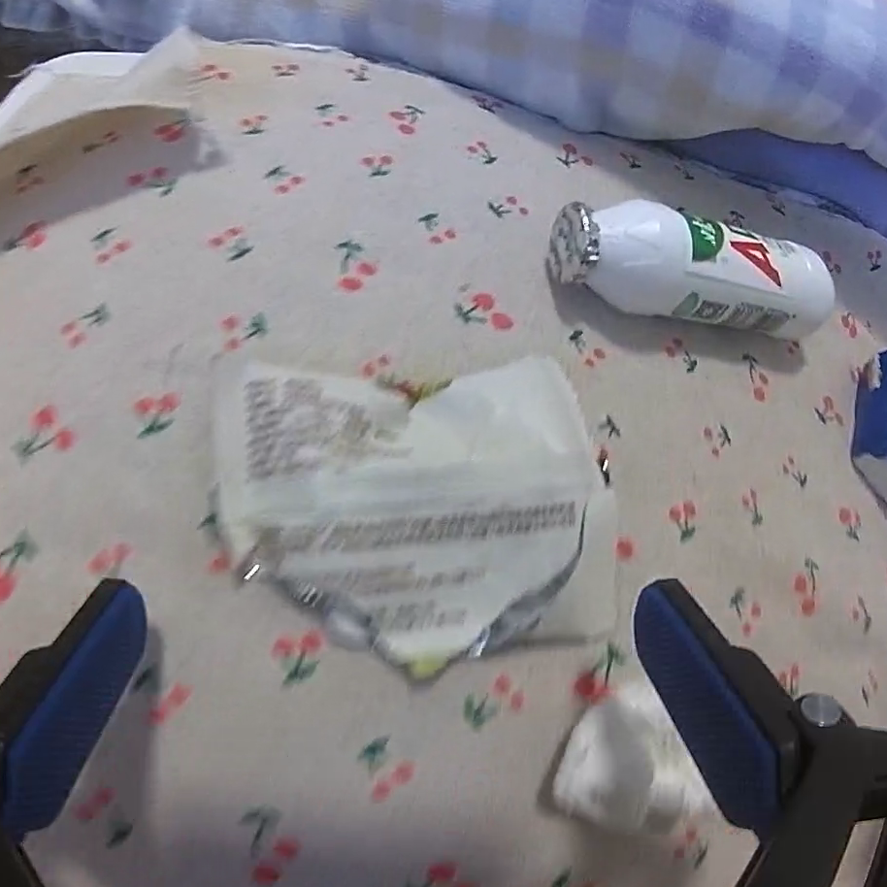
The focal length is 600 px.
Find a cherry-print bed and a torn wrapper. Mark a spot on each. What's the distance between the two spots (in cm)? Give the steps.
Cherry-print bed: pixel (25, 354), depth ≈ 14.5 cm
Torn wrapper: pixel (404, 500), depth ≈ 13.8 cm
Gap across the image ≈ 11.2 cm
Depth gap = 14.5 - 13.8 = 0.7 cm
Straight-line distance = √(gap across the image² + depth gap²) = √(11.2² + 0.7²) = 11.2 cm
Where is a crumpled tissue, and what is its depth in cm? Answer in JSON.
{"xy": [617, 767], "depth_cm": 11.8}
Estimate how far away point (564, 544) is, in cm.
14.1
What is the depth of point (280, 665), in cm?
12.6
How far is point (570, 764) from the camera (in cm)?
12.2
